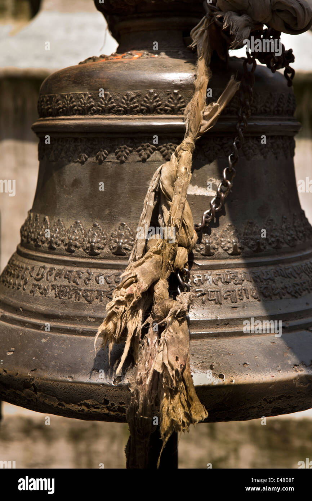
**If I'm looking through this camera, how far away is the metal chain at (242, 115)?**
Roughly 104.7 cm.

